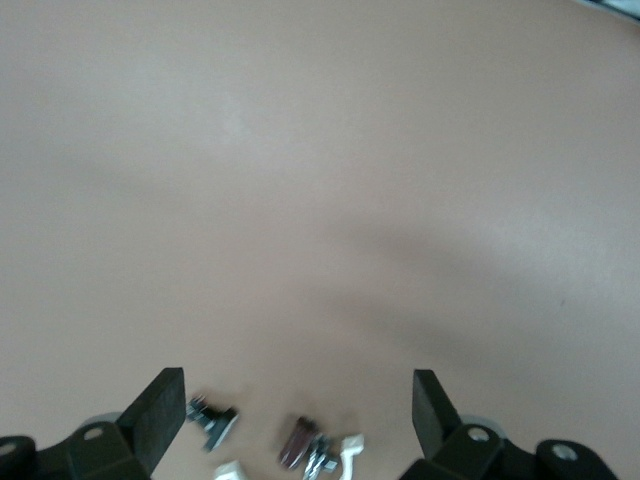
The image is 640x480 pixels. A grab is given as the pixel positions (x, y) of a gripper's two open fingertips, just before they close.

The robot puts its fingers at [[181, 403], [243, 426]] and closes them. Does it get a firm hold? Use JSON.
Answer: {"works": true}

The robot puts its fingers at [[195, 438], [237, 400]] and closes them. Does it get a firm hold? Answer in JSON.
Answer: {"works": true}

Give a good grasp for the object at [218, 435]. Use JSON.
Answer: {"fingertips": [[196, 441], [234, 400]]}

